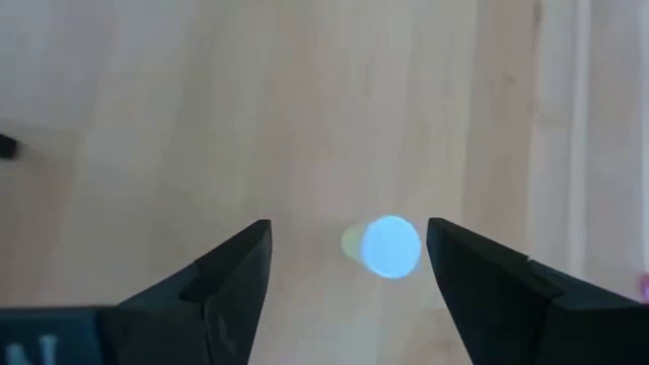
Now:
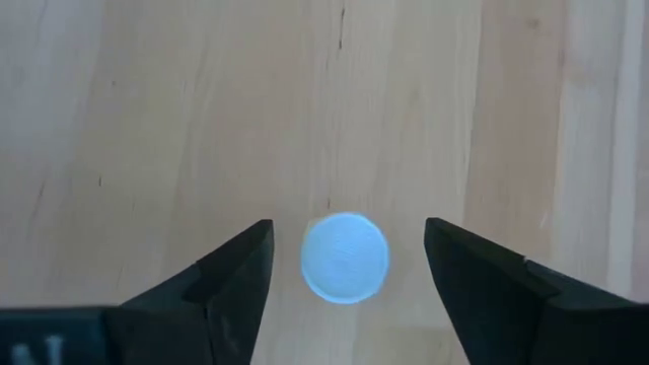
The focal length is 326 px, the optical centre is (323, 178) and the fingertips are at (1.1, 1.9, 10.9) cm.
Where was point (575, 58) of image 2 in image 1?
[540, 103]
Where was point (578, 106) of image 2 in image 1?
[544, 140]
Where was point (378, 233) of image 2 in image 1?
[414, 231]
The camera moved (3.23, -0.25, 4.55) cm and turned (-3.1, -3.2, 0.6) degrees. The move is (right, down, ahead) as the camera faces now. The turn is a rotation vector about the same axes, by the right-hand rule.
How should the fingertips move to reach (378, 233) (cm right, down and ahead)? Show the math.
In image 1: (414, 231)
Lens distortion: small
Without the rotation = (414, 231) rotated by (3.1, 3.2, -0.6) degrees = (434, 213)
Parallax in x = 434 - 378 = 56 px
Pixels from centre = 434 - 323 = 111 px
Depth = (focal length * move right - pixels from centre * move ahead) / parallax = (326 * 3.23 - 111 * 4.55) / 56 = (1052.98 - 505.05) / 56 = 547.93 / 56 = 9.8 cm
Right of the camera = (x - centre x) * depth / focal length = (378 - 323) * 9.8 / 326 = 1.7 cm
Down from the camera = (y - centre y) * depth / focal length = (233 - 178) * 9.8 / 326 = 1.7 cm
Offset = (right, down, depth) - fingertips = (1.7, 1.7, 9.8) - (1.1, 1.9, 10.9) = (0.6, -0.2, -1.1) cm
Is that point where the fingertips would close? yes
